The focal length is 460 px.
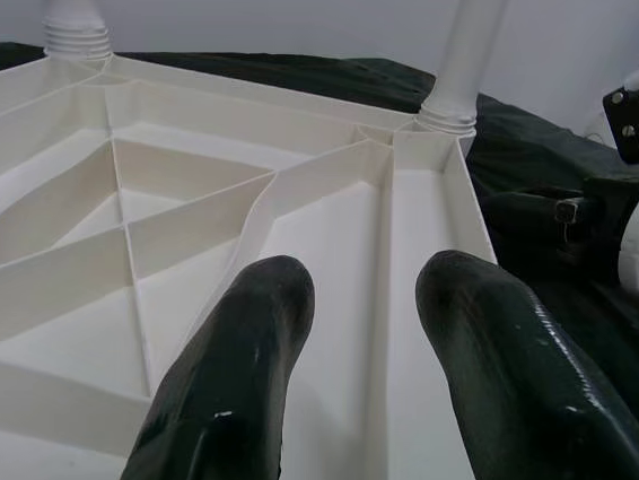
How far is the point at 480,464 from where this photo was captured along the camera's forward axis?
0.070 metres

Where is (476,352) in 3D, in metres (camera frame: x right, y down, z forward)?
(0.024, 0.017, 0.069)

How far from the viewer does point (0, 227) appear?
0.179m

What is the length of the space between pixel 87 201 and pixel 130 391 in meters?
0.122

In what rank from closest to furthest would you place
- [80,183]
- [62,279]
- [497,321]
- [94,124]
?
[497,321], [62,279], [80,183], [94,124]

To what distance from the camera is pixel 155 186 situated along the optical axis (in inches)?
10.03

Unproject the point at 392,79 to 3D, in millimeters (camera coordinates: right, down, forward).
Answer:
(99, -217, 622)

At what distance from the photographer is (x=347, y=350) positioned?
17.5cm

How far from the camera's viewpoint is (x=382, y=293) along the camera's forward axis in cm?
20.3

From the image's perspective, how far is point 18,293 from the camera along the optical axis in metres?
0.157

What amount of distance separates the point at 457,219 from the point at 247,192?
0.409 ft

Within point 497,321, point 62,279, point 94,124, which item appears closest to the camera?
point 497,321

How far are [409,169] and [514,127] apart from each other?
25.6 cm

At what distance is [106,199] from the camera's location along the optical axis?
0.808ft

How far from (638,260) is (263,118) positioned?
23.9 cm

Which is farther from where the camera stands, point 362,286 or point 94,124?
point 94,124

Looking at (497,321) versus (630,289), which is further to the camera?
(630,289)

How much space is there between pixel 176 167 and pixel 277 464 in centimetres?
20.9

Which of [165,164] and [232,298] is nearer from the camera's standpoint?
[232,298]

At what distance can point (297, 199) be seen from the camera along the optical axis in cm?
25.6

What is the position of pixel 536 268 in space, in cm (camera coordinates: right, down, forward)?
(13.3, 1.7, 27.8)

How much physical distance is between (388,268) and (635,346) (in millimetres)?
141

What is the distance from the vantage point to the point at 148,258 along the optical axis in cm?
19.2
